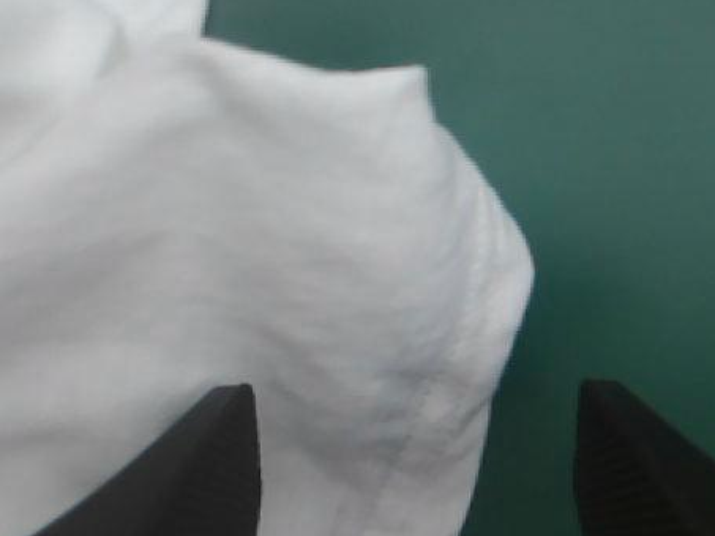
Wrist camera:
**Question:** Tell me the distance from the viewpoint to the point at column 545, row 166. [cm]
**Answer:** 14.0 cm.

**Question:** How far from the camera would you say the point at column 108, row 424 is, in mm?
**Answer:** 138 mm.

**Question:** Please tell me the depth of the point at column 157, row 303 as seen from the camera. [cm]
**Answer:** 13.7 cm.

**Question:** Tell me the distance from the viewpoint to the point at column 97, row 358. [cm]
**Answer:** 13.7 cm.

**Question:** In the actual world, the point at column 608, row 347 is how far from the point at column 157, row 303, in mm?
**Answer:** 83 mm.

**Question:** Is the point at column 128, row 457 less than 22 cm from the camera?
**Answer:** Yep.

